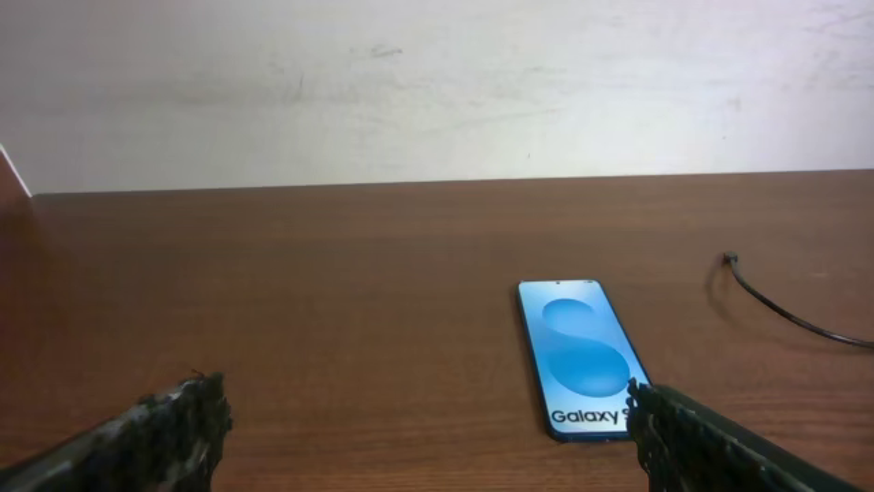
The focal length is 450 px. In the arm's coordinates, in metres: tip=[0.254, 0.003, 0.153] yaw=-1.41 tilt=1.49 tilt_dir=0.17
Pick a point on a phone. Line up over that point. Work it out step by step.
Phone: pixel (587, 362)
Spot straight below the gripper: below the image
Offset right in the image ~ 0.101 m
Offset up in the image ~ 0.168 m
Image right, in the arm's axes = (cos(yaw), sin(yaw)) = (cos(-1.41), sin(-1.41)) = (0.160, -0.987)
Image up, in the arm's axes = (-sin(yaw), cos(yaw)) = (0.987, 0.160)
Move = offset right * image right + offset up * image up = 0.101 * (0.160, -0.987) + 0.168 * (0.987, 0.160) = (0.182, -0.073) m
Goal = tip + move = (0.254, 0.003) + (0.182, -0.073) = (0.436, -0.070) m
Length of the move = sqrt(0.182**2 + (-0.073)**2) = 0.196 m
Lined up before moving (within 0.02 m)? 0.196 >= 0.02, so no
